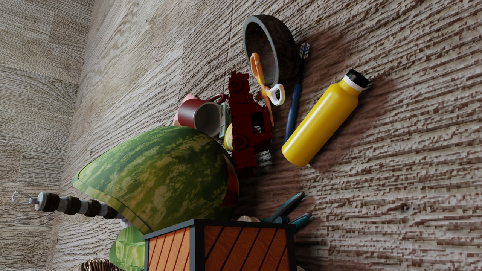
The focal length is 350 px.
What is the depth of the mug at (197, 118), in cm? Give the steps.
Edge pixels: (173, 119), (220, 119)
Real size: about 9.9 cm
Size in the image = 220 - 173 = 47 px
Distance from the camera = focal length * real size / size in the image = 350 * 9.9 / 47 = 73.7 cm
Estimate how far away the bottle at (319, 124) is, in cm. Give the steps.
Edge pixels: (360, 74), (290, 162)
Real size: about 15.1 cm
Size in the image = sqrt((360 - 290)^2 + (162 - 74)^2) = 112 px
Distance from the camera = focal length * real size / size in the image = 350 * 15.1 / 112 = 47.2 cm
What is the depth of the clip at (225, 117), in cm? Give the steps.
Edge pixels: (224, 102), (223, 137)
Real size: about 6.8 cm
Size in the image = sqrt((224 - 223)^2 + (137 - 102)^2) = 35 px
Distance from the camera = focal length * real size / size in the image = 350 * 6.8 / 35 = 68.0 cm
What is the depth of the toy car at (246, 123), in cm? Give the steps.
Edge pixels: (245, 73), (251, 175)
Real size: about 16.9 cm
Size in the image = sqrt((251 - 245)^2 + (175 - 73)^2) = 102 px
Distance from the camera = focal length * real size / size in the image = 350 * 16.9 / 102 = 58.0 cm
